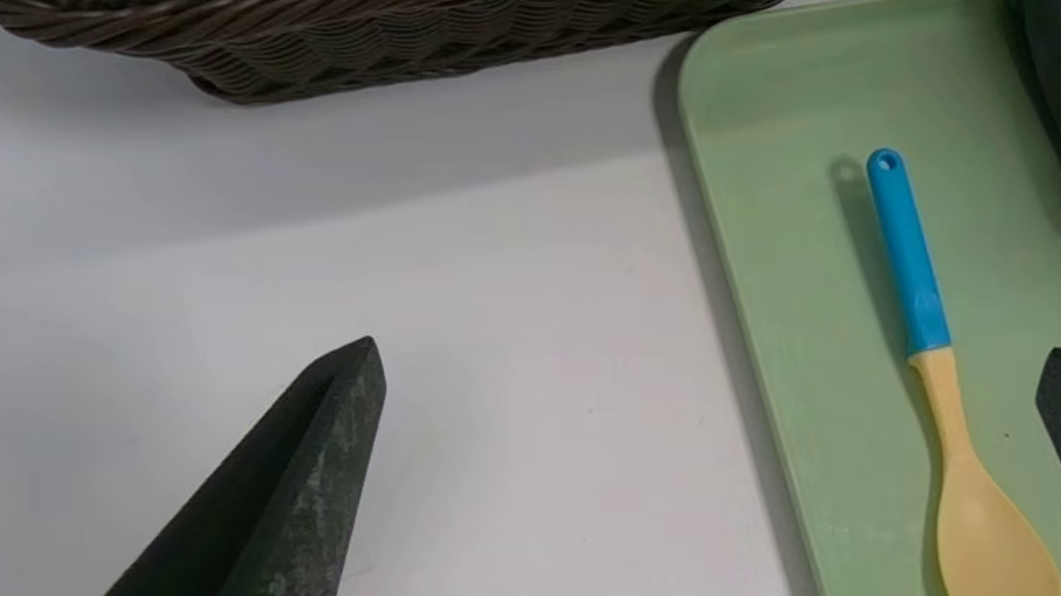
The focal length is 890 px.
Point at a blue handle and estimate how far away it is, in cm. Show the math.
Pixel: (888, 176)
Opposite edges: (885, 150), (930, 349)
Span in the image = sqrt((930 - 885)**2 + (349 - 150)**2) = 204 px
Actual span ~ 7.7 cm
Distance = focal length * actual span / span in the image = 890 * 7.7 / 204 = 33.6 cm
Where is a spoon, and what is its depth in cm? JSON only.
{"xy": [998, 569], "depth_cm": 30.6}
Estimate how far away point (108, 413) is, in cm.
29.7
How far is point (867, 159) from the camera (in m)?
0.34
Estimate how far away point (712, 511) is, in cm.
30.8
